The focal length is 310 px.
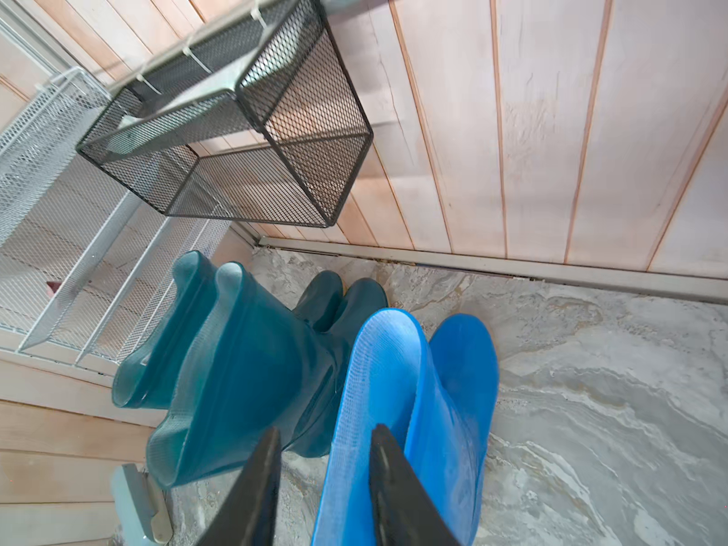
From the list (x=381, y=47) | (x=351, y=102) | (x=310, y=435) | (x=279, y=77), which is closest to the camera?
(x=279, y=77)

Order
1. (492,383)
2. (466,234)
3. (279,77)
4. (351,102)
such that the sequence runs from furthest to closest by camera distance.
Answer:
(466,234)
(492,383)
(351,102)
(279,77)

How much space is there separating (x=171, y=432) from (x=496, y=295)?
15.79 inches

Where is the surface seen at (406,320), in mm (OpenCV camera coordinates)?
(23, 25, 179)

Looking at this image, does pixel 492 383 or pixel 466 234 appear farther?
pixel 466 234

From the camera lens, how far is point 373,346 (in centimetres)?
18.2

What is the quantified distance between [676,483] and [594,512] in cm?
7.0

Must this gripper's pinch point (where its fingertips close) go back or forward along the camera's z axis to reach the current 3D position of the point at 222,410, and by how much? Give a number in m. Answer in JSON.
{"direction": "forward", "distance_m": 0.134}

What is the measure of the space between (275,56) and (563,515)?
45.5cm

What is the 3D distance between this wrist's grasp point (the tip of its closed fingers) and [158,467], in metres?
0.20

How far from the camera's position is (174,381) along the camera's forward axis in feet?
0.93

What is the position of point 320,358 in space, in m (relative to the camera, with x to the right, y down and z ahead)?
(-0.052, 0.091, 0.348)

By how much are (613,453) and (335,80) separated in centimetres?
43.5

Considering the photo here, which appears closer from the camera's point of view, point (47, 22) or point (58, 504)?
point (47, 22)

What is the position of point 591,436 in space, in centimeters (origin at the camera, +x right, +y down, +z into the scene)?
(22.7, 15.3, 34.2)

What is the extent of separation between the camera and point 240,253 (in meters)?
0.69

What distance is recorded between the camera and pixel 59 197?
0.41 m

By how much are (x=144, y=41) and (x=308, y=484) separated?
1.911ft

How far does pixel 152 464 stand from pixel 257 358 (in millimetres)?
100

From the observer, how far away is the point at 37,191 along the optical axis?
0.35 meters

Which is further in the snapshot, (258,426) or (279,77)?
(258,426)

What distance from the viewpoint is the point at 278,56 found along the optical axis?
21.0 centimetres

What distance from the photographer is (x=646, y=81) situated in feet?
0.81

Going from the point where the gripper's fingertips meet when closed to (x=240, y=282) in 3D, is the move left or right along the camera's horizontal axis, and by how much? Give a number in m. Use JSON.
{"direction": "left", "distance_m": 0.095}

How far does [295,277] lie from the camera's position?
0.62 metres

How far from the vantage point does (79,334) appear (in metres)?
0.44

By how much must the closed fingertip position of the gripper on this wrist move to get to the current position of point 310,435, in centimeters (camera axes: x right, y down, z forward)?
(-5.3, 12.5, 25.4)
